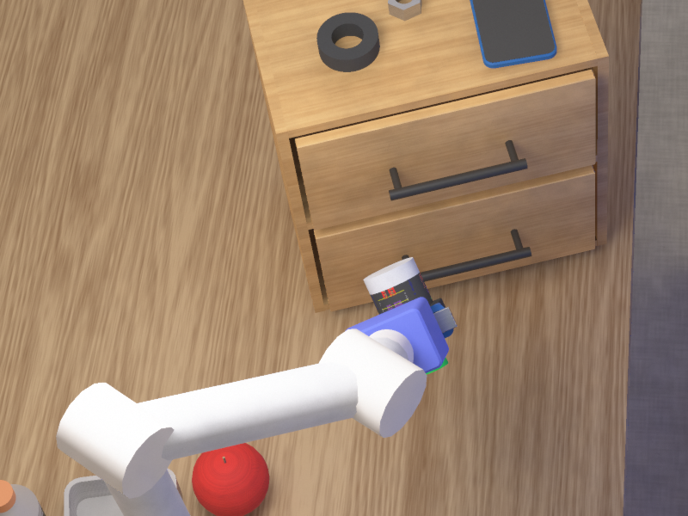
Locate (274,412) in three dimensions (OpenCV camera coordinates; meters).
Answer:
(-0.054, 0.120, 1.525)

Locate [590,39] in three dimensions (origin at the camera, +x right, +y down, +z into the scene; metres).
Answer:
(0.241, -0.214, 1.924)

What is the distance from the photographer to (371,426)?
1.559 metres

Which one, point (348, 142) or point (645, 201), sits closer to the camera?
point (348, 142)

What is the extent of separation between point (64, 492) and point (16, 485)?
0.229 ft

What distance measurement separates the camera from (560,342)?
211.5cm

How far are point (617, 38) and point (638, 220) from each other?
0.653 meters

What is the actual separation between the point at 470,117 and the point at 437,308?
255mm

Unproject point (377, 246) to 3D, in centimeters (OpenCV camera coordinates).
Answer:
(3.6, -1.2, 206.9)

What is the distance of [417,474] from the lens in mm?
2044

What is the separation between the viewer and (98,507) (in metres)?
2.058

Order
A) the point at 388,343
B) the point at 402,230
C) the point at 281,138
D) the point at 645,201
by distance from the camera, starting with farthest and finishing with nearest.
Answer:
the point at 645,201, the point at 402,230, the point at 281,138, the point at 388,343

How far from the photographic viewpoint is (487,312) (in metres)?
2.145

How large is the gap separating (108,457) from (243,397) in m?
0.119

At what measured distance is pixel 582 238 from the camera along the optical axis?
7.018 feet

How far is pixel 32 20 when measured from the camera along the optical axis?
2.454m

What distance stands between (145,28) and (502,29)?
2.094ft

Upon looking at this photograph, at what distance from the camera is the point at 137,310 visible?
219.5 centimetres

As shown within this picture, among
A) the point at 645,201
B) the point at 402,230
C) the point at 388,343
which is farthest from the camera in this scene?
the point at 645,201

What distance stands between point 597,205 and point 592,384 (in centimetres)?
19.3

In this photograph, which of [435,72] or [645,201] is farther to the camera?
[645,201]

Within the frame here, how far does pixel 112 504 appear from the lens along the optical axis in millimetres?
2059

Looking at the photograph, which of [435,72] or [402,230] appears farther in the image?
[402,230]
